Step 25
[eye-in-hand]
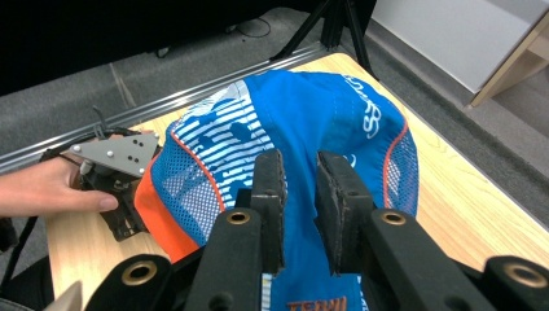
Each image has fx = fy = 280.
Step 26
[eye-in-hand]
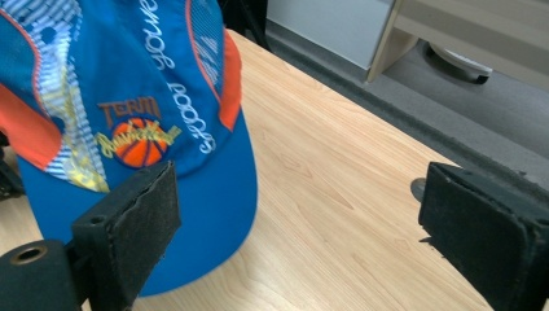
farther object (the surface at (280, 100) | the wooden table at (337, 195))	surface at (280, 100)
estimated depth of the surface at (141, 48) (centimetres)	16.3
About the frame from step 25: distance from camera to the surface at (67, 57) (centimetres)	117.5
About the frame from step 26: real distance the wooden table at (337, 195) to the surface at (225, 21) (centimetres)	141.2
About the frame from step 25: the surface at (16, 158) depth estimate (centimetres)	114.0
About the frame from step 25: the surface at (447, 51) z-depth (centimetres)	133.1
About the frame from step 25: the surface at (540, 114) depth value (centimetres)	134.6
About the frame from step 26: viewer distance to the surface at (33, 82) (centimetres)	16.2
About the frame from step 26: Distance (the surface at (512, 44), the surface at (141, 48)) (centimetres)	138.0
